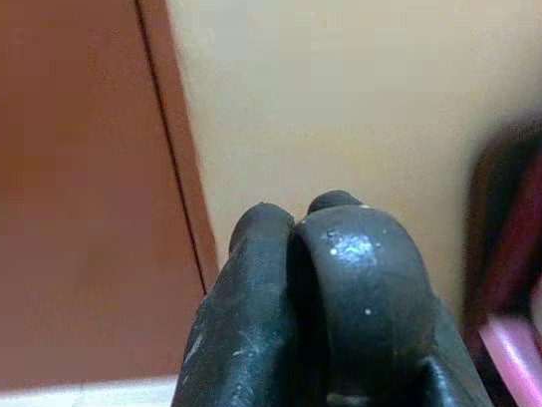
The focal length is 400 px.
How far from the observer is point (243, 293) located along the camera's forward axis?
0.061 m

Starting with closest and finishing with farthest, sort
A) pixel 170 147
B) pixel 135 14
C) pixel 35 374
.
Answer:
pixel 135 14 → pixel 170 147 → pixel 35 374

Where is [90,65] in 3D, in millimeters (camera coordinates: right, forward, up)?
(-231, 511, 176)

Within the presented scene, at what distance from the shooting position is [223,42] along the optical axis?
499 mm

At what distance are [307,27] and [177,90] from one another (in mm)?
186

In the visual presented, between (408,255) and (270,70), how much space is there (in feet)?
1.612

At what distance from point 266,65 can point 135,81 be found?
17.4 centimetres

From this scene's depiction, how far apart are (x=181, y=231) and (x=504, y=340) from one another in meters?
0.530

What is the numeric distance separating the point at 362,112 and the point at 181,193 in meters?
0.297

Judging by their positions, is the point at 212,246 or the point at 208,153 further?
the point at 212,246

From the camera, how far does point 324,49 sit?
1.649 ft

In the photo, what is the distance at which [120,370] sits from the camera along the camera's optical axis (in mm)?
883

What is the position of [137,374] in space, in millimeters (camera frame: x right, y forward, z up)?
(-293, 891, -377)

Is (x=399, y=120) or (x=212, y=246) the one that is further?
(x=212, y=246)

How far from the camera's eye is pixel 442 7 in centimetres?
48.1

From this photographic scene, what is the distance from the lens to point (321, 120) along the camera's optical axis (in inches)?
21.86

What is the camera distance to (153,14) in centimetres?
47.6

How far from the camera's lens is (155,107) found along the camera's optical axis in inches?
21.47

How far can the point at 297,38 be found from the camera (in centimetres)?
49.5

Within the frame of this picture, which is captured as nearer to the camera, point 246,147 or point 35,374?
point 246,147

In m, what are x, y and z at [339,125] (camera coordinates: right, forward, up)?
(0.096, 0.559, 0.110)

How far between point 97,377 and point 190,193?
0.546 meters

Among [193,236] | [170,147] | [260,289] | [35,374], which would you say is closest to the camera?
[260,289]
